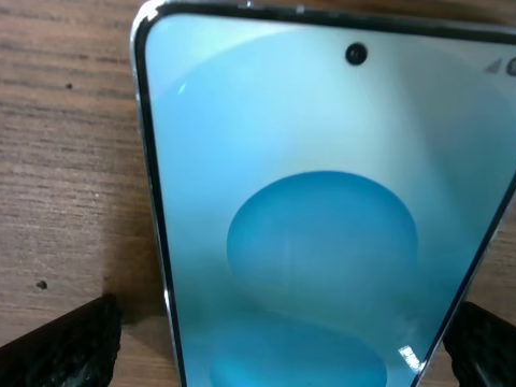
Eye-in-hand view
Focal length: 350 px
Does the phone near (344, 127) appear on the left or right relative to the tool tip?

Relative to the gripper, the phone near (344, 127) is on the right.

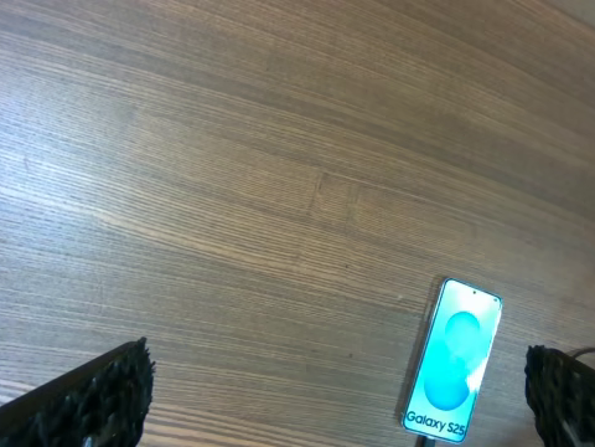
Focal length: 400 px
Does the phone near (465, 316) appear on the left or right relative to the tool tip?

Relative to the gripper, the phone near (465, 316) is on the right.

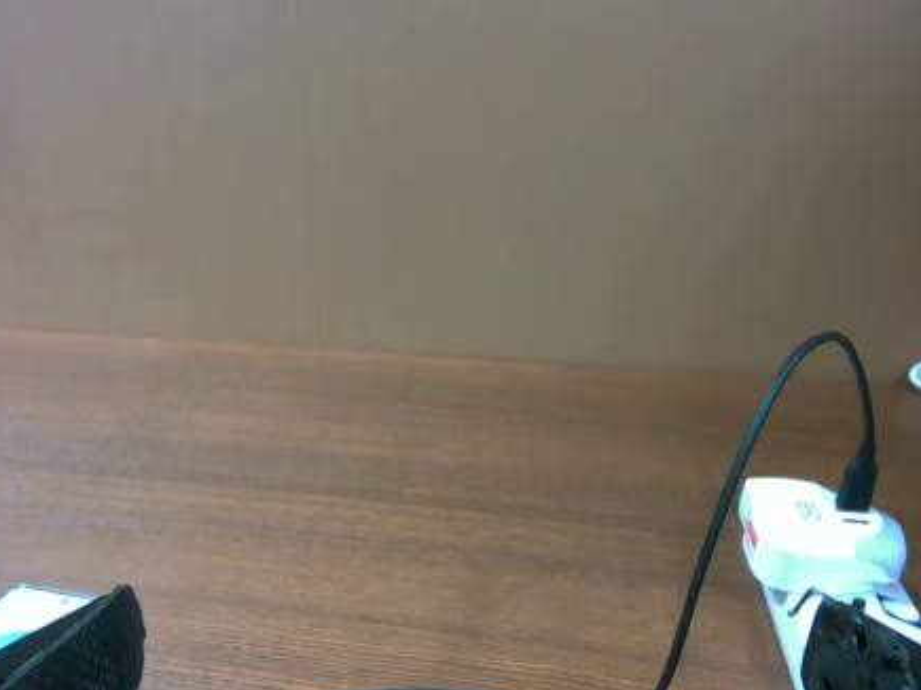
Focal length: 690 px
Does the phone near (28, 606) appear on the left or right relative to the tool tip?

Relative to the gripper, the phone near (28, 606) is on the left.

